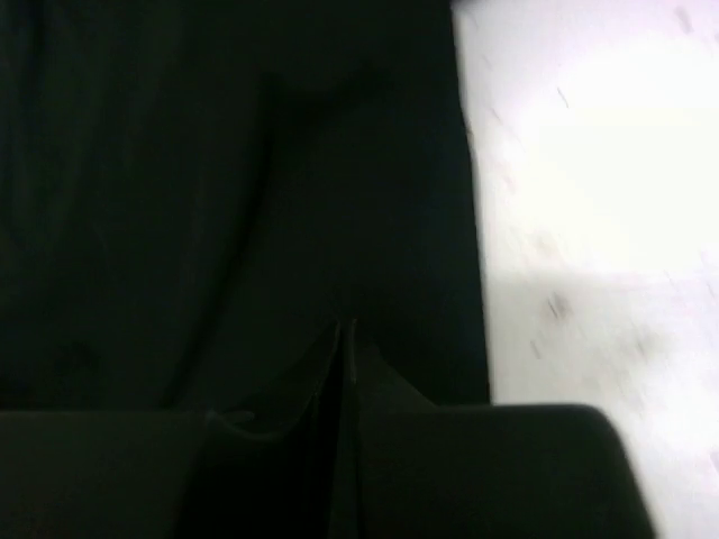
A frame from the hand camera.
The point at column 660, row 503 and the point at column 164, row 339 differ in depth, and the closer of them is the point at column 660, row 503.
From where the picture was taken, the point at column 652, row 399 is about 16.1 centimeters away.
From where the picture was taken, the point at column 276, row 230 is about 21.2 centimeters away.
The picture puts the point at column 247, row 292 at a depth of 22.2 centimeters.
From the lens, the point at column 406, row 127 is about 18.6 centimeters away.
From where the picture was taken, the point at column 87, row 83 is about 25.0 centimeters away.
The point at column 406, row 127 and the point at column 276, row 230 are 7.7 centimeters apart.
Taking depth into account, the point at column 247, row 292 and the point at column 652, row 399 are 17.9 centimeters apart.
